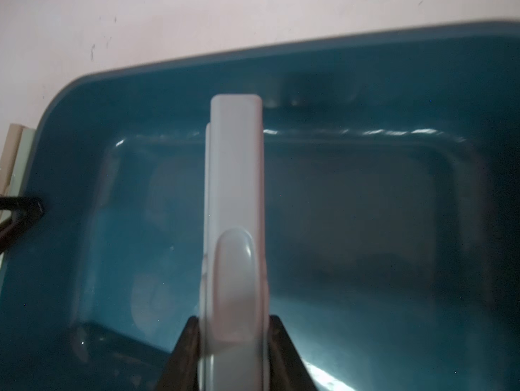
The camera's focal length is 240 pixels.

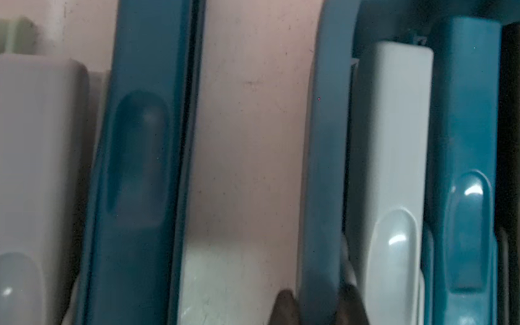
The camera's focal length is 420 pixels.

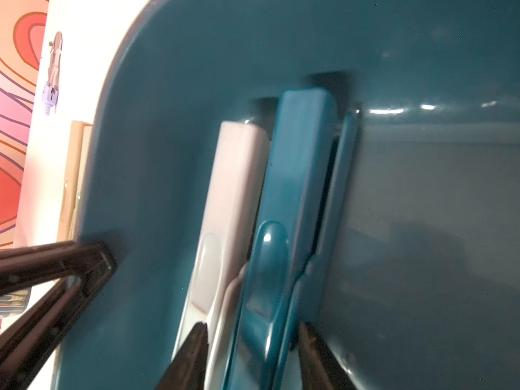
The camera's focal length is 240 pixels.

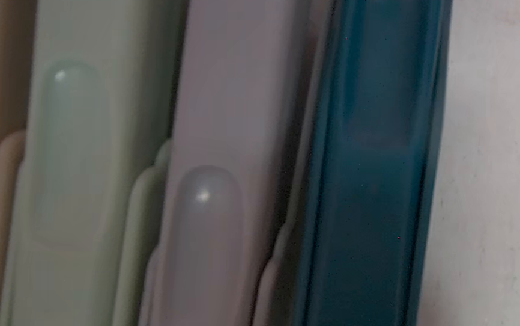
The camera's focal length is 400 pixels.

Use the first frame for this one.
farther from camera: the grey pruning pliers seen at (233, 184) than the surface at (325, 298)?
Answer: no
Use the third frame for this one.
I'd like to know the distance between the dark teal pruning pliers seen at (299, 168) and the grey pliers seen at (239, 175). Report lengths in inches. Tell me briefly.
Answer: About 1.2 in, straight-line.
